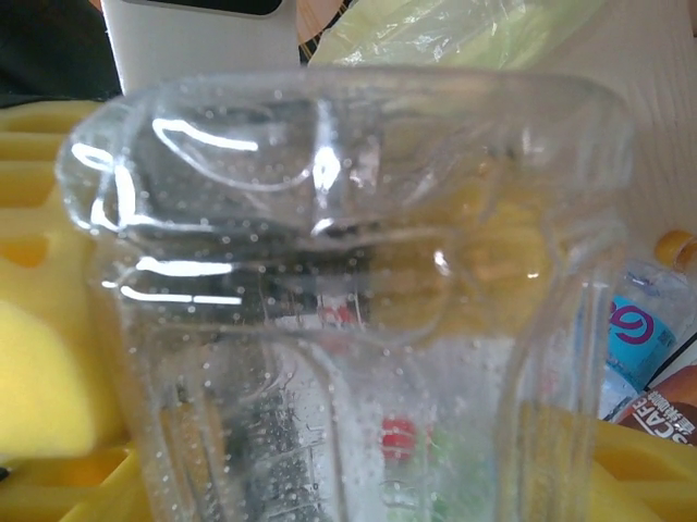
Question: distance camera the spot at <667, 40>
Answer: 25.9 centimetres.

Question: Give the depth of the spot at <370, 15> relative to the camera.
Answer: The depth is 41.7 centimetres.

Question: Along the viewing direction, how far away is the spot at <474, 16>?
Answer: The camera is 21.7 centimetres from the spot at <474, 16>.

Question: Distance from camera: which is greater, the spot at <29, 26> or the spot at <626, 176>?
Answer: The spot at <626, 176> is the farther one.

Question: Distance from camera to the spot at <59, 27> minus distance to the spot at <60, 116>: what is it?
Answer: Roughly 8.0 centimetres.

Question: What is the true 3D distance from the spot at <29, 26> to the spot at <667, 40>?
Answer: Looks like 32.7 centimetres.

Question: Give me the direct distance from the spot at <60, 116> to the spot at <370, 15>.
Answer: Approximately 41.4 centimetres.

